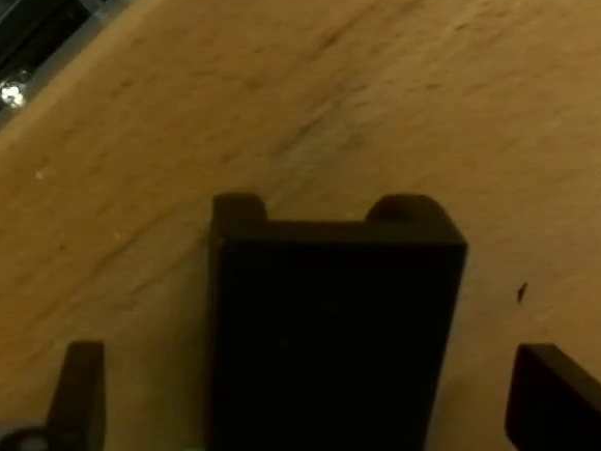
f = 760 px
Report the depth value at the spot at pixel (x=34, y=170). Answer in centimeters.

17.0

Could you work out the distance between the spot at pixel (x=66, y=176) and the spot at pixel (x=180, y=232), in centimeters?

3.0

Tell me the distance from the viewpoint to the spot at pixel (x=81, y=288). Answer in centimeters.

18.5

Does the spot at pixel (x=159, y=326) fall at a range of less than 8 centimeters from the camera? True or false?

False

